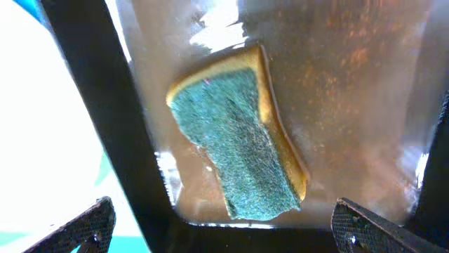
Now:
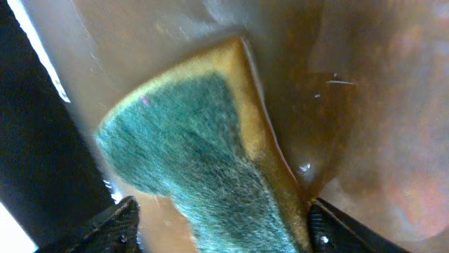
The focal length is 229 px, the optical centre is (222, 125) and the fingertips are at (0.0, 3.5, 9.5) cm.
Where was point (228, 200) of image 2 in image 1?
[248, 146]
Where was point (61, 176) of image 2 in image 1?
[126, 131]
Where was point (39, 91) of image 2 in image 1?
[120, 73]
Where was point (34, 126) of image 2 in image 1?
[112, 93]
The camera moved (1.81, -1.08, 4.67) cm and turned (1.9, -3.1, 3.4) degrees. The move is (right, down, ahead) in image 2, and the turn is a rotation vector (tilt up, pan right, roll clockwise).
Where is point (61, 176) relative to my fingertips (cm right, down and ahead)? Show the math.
In image 1: (126, 131)
Lens distortion: small
Corrected for the turn = (126, 131) rotated by (-1.9, 3.1, -3.4) degrees = (141, 144)
Disparity in x = 141 - 61 = 80 px
Pixels from centre = 141 - 222 = -81 px
Depth = (focal length · move right - pixels from centre · move ahead) / disparity = (229 · 1.81 - (-81) · 4.67) / 80 = (414.49 - (-378.27)) / 80 = 792.76 / 80 = 9.9 cm
Right of the camera = (x - centre x) · depth / focal length = (61 - 222) · 9.9 / 229 = -7.0 cm
Down from the camera = (y - centre y) · depth / focal length = (176 - 125) · 9.9 / 229 = 2.2 cm
Offset = (right, down, depth) - fingertips = (-7.0, 2.2, 9.9) - (0.0, 3.5, 9.5) = (-7.0, -1.3, 0.4) cm
Between the fingers? no
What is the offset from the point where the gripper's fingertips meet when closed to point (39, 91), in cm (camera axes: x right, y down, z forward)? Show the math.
In image 1: (120, 73)
Lens distortion: small
Corrected for the turn = (120, 73) rotated by (-1.9, 3.1, -3.4) degrees = (133, 88)
Disparity in x = 133 - 39 = 94 px
Pixels from centre = 133 - 222 = -89 px
Depth = (focal length · move right - pixels from centre · move ahead) / disparity = (229 · 1.81 - (-89) · 4.67) / 94 = (414.49 - (-415.63)) / 94 = 830.12 / 94 = 8.8 cm
Right of the camera ≈ -7.2 cm
Down from the camera ≈ -1.4 cm
Offset = (right, down, depth) - fingertips = (-7.2, -1.4, 8.8) - (0.0, 3.5, 9.5) = (-7.2, -4.9, -0.7) cm
Between the fingers? no
